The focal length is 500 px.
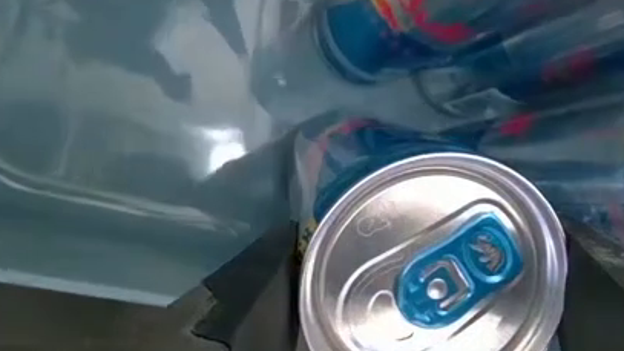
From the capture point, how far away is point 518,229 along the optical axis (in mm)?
90

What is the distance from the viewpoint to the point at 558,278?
7.8 cm

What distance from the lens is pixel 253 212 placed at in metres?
0.21

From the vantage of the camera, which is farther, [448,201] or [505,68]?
[505,68]

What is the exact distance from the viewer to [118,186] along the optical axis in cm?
19.9

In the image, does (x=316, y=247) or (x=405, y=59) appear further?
(x=405, y=59)

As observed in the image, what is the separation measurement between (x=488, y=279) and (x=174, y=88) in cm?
15.8

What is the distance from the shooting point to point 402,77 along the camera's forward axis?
23.2 centimetres

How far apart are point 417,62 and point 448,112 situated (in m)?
0.05

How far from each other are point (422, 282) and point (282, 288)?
0.03 m

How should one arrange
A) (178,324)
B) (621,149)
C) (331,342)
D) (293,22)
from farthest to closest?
(293,22) → (621,149) → (331,342) → (178,324)

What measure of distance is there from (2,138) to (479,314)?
7.04 inches

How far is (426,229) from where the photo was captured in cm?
9.0

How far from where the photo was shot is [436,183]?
3.52 inches

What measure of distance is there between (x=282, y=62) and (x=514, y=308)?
0.16m

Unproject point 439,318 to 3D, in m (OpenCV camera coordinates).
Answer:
(0.023, 0.025, 0.087)

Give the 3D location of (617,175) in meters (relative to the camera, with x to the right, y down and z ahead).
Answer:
(0.081, 0.000, 0.124)

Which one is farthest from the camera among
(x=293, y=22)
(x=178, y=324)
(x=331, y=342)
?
(x=293, y=22)

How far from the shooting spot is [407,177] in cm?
8.8

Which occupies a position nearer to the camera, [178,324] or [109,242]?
[178,324]

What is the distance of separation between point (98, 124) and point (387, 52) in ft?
0.38

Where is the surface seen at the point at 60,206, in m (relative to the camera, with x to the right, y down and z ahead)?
(-0.093, 0.011, 0.194)

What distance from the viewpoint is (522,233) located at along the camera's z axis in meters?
0.09
